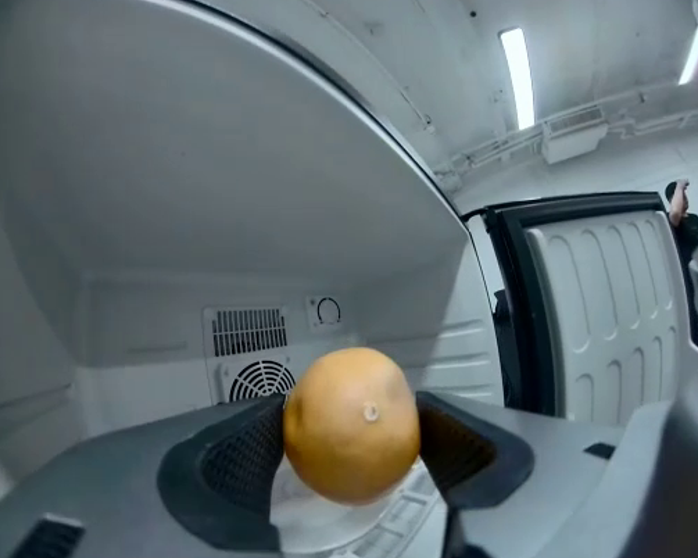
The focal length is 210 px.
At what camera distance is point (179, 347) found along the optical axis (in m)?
0.158

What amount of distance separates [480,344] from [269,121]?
0.279m

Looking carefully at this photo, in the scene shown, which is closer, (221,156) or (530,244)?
(221,156)

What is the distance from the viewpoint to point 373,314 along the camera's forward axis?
12.77 inches

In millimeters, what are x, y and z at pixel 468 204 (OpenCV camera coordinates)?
(1931, -1224, 3063)

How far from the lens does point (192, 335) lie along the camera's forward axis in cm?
17.1

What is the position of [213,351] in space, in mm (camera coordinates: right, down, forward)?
(-136, 72, 181)

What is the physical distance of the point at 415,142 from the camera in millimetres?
2259

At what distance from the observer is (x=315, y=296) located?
0.994 ft

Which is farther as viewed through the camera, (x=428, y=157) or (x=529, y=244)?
(x=428, y=157)

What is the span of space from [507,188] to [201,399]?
3866mm

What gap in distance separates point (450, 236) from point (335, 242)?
13.6 cm

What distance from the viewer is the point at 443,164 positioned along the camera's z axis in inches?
101.19

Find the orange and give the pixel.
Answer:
(353, 422)

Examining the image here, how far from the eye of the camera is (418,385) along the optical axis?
26.3 cm

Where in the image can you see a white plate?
[319, 532]

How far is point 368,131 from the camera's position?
86mm

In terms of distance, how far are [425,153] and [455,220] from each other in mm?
2884

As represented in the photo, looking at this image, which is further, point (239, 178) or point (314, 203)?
point (314, 203)
